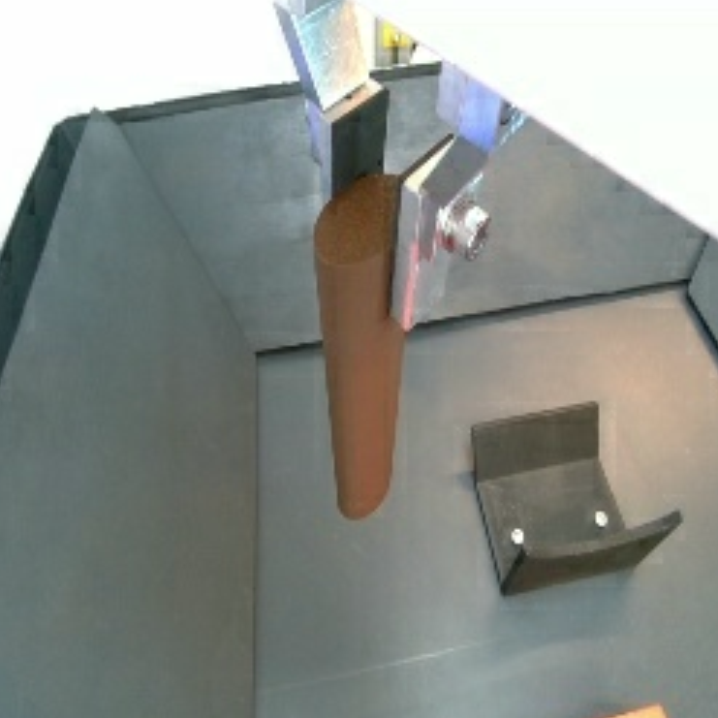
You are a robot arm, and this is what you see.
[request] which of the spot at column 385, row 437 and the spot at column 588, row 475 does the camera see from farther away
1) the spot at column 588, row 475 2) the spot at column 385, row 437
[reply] 1) the spot at column 588, row 475
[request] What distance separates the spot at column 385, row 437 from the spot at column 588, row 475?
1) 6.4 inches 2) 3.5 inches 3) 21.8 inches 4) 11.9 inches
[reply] 4) 11.9 inches
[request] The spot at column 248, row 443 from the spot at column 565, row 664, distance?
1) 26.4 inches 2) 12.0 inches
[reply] 2) 12.0 inches
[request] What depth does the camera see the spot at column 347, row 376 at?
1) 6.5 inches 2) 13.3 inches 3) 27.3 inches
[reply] 1) 6.5 inches
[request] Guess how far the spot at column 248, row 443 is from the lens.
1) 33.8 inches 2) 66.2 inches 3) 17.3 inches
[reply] 3) 17.3 inches
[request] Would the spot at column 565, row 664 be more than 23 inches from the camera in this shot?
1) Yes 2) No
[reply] 2) No
